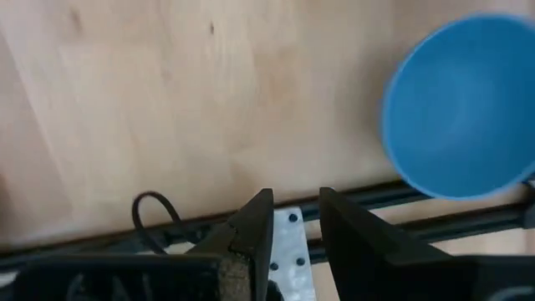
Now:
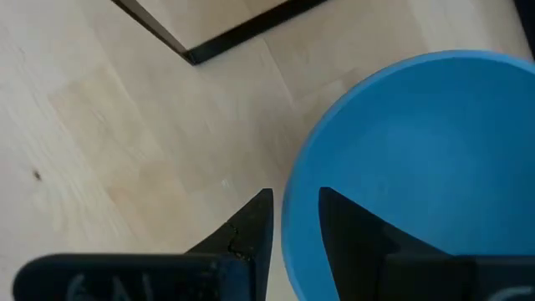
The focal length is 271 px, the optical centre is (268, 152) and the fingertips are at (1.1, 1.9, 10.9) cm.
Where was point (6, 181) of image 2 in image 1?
[190, 25]
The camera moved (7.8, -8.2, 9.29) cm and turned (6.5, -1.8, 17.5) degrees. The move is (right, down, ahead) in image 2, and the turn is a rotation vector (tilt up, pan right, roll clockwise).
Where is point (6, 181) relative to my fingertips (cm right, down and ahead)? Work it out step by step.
In image 1: (190, 25)
Lens distortion: small
With the camera's turn undone = (190, 25) rotated by (-6.5, 1.8, -17.5) degrees = (174, 87)
Disparity in x = 174 − 6 = 168 px
Pixels from centre = 174 − 268 = -94 px
Depth = (focal length × move right − pixels from centre × move ahead) / disparity = (271 × 7.8 − (-94) × 9.29) / 168 = (2113.8 − (-873.26)) / 168 = 2987.06 / 168 = 17.8 cm
Right of the camera ≈ -17.4 cm
Down from the camera ≈ 1.9 cm
Offset = (right, down, depth) − fingertips = (-17.4, 1.9, 17.8) − (1.1, 1.9, 10.9) = (-18.5, 0.0, 6.9) cm
Would the fingertips close on that exact spot? no
